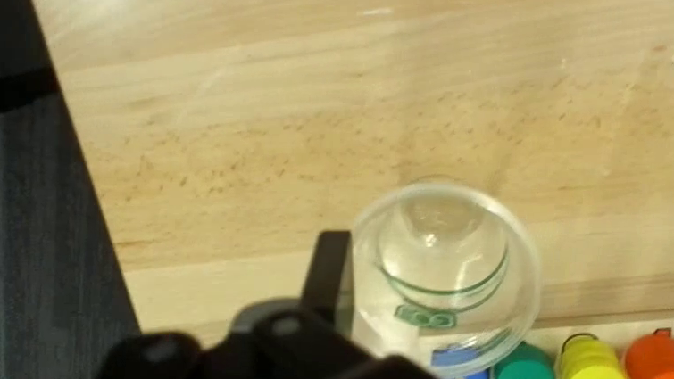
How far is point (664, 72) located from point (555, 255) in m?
0.12

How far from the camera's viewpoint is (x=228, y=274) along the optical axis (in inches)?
17.42

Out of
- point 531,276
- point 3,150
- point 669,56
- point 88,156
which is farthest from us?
point 3,150

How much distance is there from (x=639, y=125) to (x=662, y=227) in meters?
0.07

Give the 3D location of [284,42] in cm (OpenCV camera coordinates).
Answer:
(-2.9, -8.5, 39.2)

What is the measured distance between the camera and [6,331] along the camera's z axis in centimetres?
156.2

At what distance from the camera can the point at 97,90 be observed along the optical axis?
426 mm

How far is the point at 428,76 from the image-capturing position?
379mm

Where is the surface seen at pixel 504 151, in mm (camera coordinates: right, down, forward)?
(99, -23, 381)

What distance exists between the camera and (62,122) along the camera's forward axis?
54.40 inches

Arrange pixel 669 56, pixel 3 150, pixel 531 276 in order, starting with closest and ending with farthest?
pixel 669 56
pixel 531 276
pixel 3 150

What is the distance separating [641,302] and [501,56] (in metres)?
0.18

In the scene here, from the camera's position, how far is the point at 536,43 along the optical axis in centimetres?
36.0

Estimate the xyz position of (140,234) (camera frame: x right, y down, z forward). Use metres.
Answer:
(-0.126, 0.030, 0.448)

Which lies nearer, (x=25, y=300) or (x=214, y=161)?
(x=214, y=161)

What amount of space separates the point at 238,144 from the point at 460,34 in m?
0.15

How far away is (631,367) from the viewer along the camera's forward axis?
36.9 cm

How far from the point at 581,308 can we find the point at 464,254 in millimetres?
83

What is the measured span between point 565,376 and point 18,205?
1.34 meters

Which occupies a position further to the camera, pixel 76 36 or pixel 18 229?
pixel 18 229

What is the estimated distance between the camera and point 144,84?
418 millimetres

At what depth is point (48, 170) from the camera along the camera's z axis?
1.42 meters
